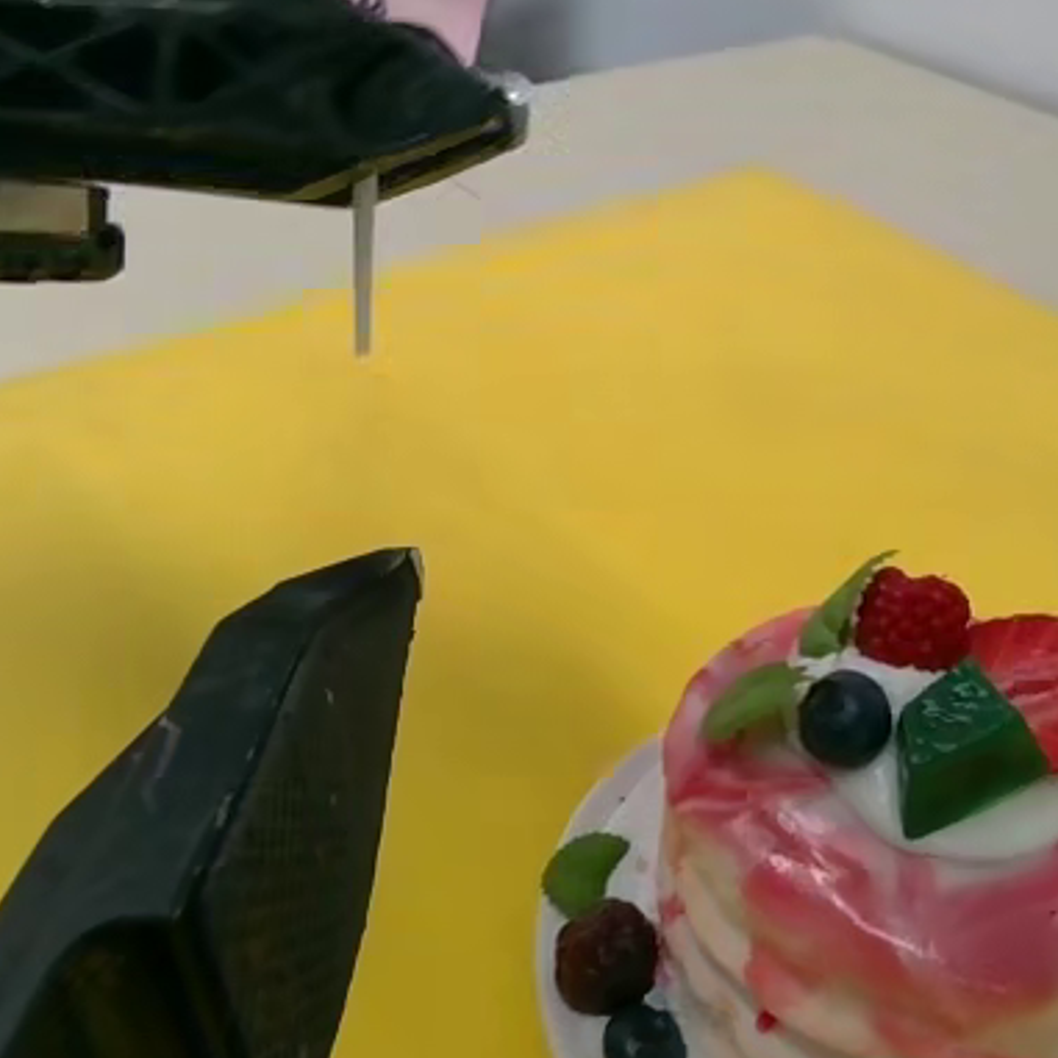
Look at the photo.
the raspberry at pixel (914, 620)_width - 1.7 centimetres
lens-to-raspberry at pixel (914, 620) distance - 17.3 centimetres
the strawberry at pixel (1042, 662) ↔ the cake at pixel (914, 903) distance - 4.2 centimetres
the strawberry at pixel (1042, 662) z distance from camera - 16.7 centimetres
